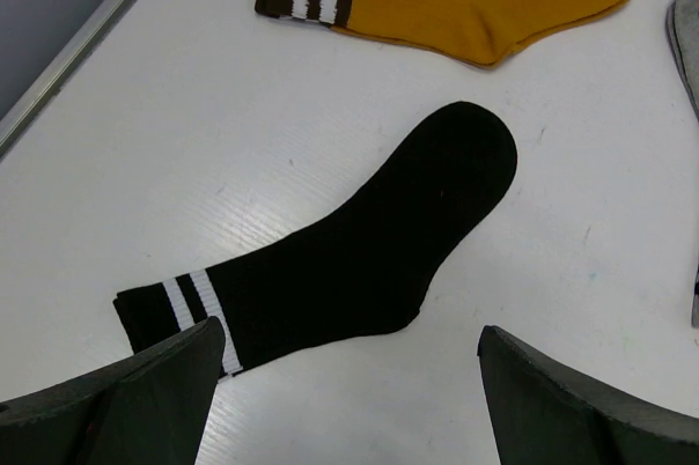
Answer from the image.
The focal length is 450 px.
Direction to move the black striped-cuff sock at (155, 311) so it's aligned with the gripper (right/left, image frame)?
right
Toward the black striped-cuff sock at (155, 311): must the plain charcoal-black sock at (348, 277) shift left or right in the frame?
left
